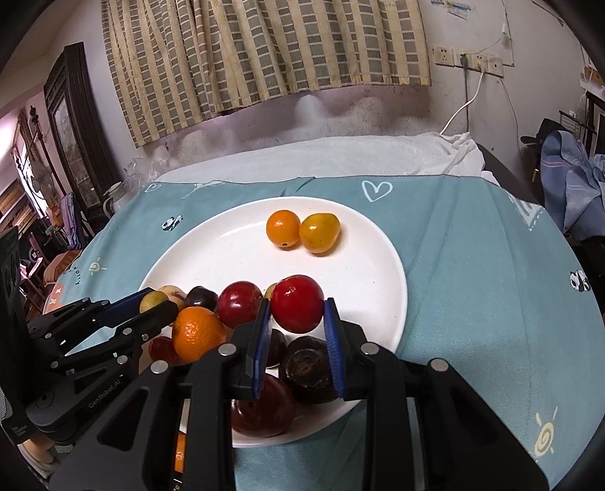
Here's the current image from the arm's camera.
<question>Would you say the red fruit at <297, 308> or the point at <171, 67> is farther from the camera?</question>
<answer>the point at <171, 67></answer>
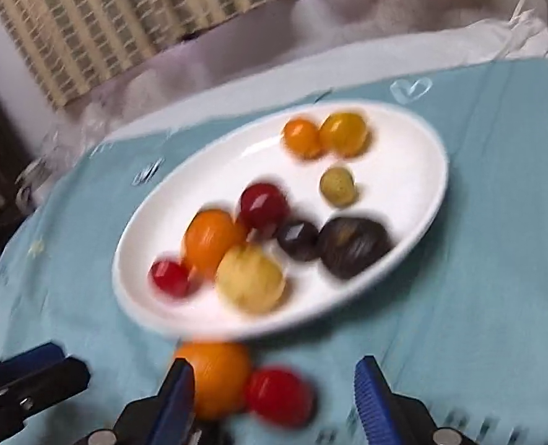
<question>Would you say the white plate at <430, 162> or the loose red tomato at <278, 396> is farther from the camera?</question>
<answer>the white plate</answer>
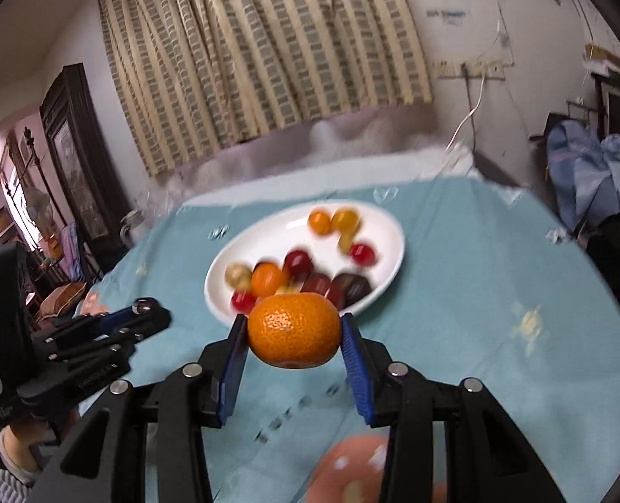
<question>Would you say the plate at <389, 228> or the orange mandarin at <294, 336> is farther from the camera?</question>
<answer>the plate</answer>
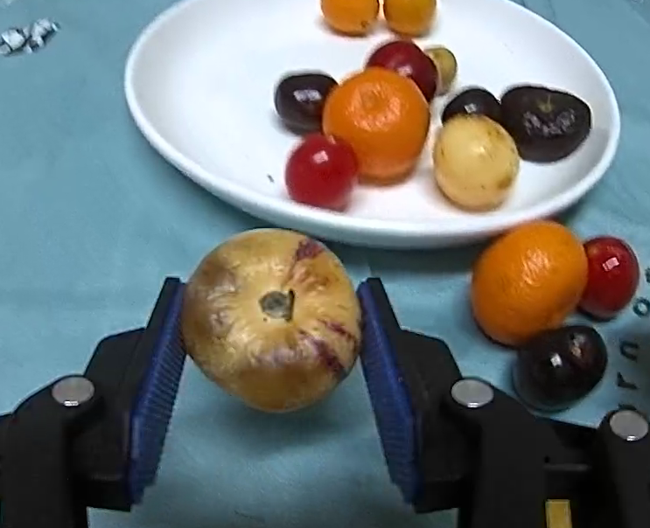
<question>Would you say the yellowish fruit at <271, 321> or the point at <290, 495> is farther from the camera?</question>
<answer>the point at <290, 495></answer>
